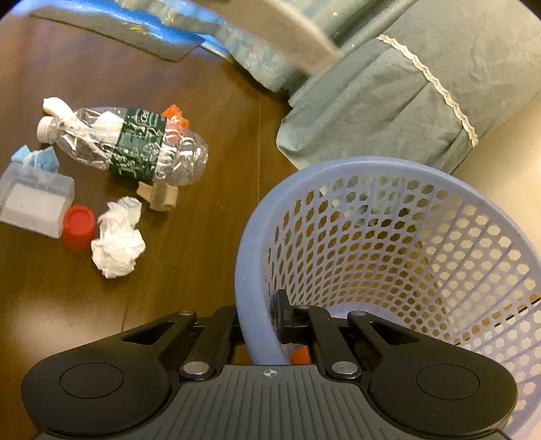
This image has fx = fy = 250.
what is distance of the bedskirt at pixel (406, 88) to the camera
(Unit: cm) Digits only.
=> 45.1
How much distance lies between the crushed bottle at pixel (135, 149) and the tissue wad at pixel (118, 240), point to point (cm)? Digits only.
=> 12.4
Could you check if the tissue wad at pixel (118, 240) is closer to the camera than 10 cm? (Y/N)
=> N
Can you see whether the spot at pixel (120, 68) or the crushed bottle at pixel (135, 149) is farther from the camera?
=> spot at pixel (120, 68)
